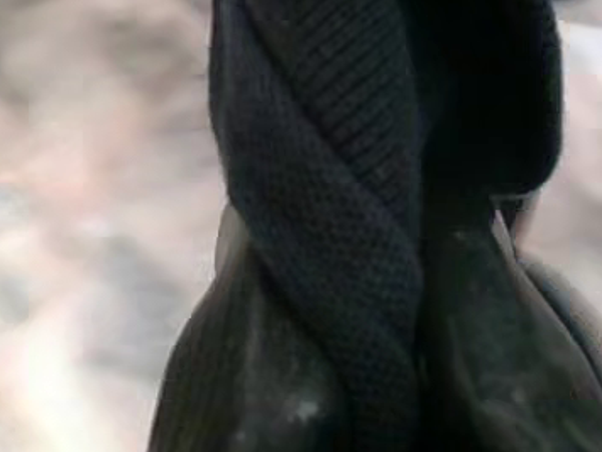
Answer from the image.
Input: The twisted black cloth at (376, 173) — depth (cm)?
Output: Approximately 5.8 cm.
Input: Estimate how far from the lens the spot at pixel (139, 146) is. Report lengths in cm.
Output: About 80.3 cm from the camera.
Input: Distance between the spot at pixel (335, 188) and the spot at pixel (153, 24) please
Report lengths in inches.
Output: Just about 34.2 in.
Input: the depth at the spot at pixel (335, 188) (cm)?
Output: Close to 5.7 cm.
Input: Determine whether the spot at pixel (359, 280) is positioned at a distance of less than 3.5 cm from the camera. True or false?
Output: False
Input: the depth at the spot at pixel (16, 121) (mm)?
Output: The spot at pixel (16, 121) sits about 807 mm away.
